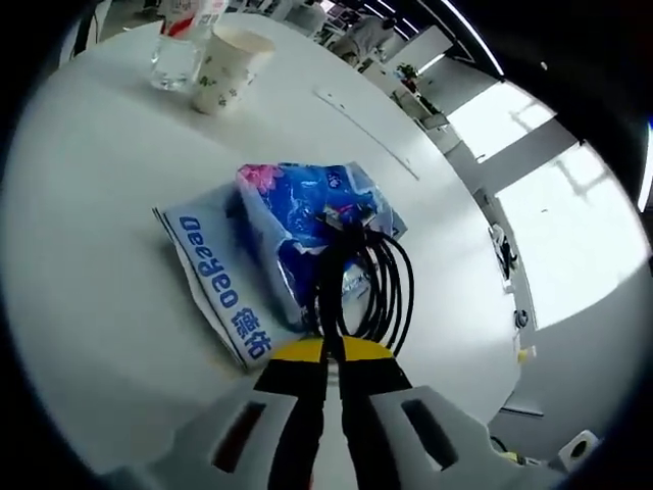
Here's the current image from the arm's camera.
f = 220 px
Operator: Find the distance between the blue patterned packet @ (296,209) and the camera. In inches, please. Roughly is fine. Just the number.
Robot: 5
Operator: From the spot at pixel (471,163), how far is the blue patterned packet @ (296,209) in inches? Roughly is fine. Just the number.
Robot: 70
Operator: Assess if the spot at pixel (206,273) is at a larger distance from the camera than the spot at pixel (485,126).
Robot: no
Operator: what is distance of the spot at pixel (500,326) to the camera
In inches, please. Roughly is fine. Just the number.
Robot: 22
